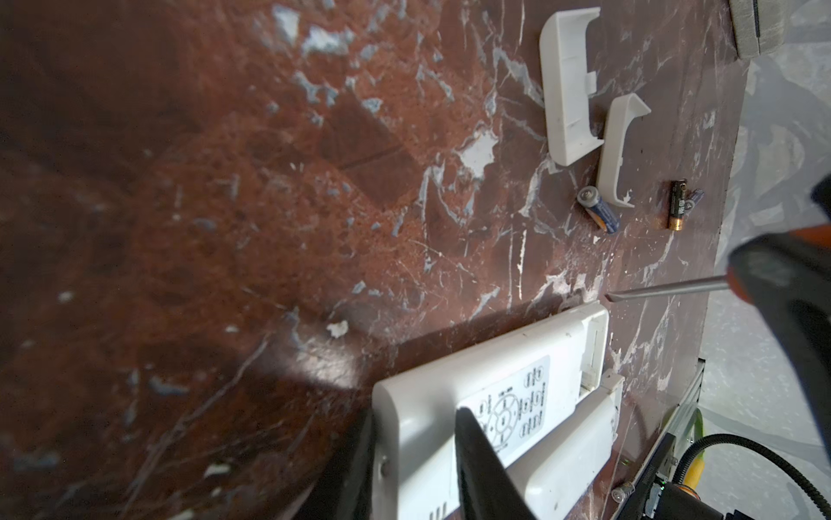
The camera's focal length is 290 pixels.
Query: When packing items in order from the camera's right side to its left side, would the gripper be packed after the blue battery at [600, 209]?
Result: yes
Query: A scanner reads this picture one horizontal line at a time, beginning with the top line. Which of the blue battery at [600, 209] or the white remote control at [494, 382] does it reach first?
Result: the blue battery
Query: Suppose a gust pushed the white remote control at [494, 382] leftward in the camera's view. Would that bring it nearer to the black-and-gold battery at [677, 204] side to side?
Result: no
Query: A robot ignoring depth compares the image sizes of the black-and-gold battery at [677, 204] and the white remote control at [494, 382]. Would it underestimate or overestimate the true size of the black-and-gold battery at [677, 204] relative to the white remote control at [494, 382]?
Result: underestimate
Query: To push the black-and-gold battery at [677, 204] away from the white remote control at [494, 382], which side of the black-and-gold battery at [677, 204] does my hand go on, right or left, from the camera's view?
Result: left
